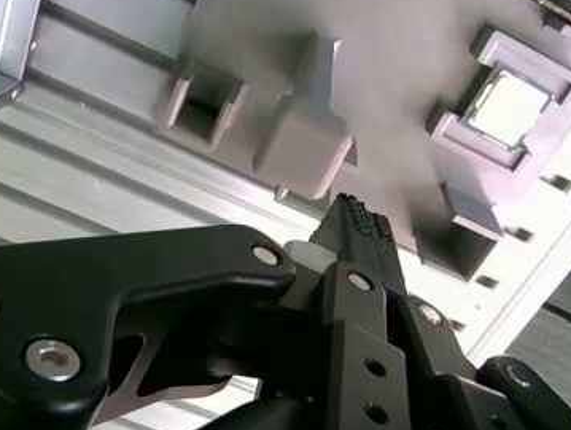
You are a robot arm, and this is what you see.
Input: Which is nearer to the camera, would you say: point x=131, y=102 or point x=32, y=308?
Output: point x=32, y=308
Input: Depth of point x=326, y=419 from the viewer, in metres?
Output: 0.078
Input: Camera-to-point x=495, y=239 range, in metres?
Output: 0.350
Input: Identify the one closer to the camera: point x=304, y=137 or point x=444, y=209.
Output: point x=304, y=137
